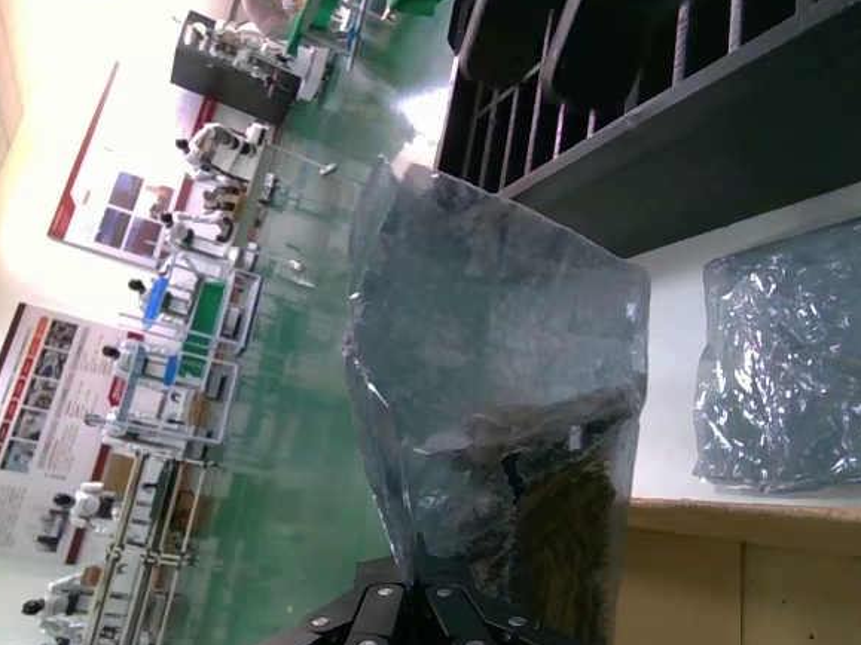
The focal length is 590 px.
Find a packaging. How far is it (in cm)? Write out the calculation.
Location: (781, 375)
Endpoints: (779, 241), (779, 491)
Size in the image = 491 - 241 = 250 px
Physical size ≈ 17.4 cm
Distance = focal length · physical size / size in the image = 590 · 17.4 / 250 = 41.1 cm
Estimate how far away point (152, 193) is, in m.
6.79
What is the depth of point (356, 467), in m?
2.99
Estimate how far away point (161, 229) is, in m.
6.83
